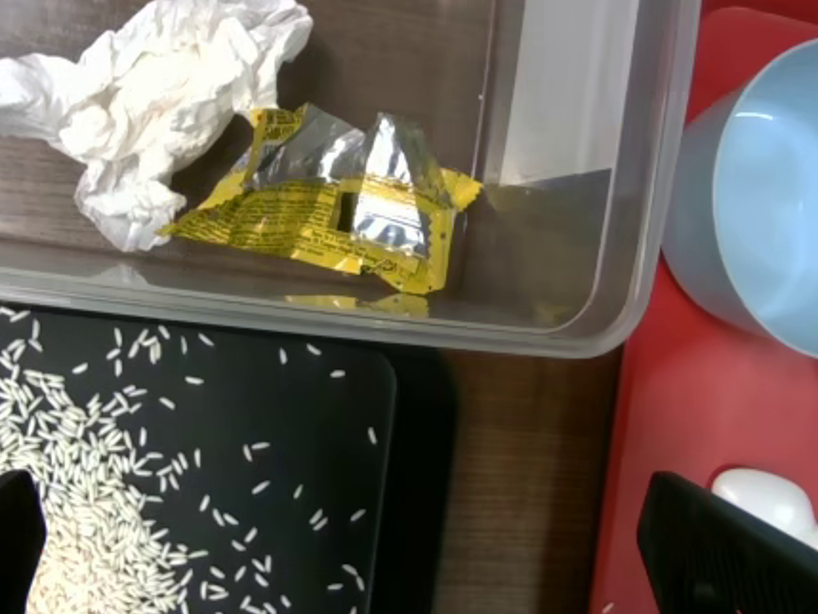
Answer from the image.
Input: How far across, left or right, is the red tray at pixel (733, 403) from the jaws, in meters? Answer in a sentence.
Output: The lateral shift required before the jaws line up with the red tray at pixel (733, 403) is 0.173 m right.
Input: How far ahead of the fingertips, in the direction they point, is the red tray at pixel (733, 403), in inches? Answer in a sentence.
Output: The gripper's remaining advance to be level with the red tray at pixel (733, 403) is 6.0 in.
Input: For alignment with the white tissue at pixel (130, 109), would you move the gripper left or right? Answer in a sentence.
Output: In the photo, the white tissue at pixel (130, 109) is found to the left of the gripper.
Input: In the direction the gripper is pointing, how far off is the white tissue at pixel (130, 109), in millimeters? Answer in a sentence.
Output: The forward distance from the fingertips along the approach axis to the white tissue at pixel (130, 109) is 126 mm.
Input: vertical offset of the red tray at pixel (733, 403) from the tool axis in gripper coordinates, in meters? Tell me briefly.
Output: It's 0.096 m down.
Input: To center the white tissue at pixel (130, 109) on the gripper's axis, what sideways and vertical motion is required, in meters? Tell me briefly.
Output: Move the gripper 0.067 m left and 0.036 m up.
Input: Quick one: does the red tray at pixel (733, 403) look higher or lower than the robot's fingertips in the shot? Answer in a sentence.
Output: The red tray at pixel (733, 403) is higher in the shot.
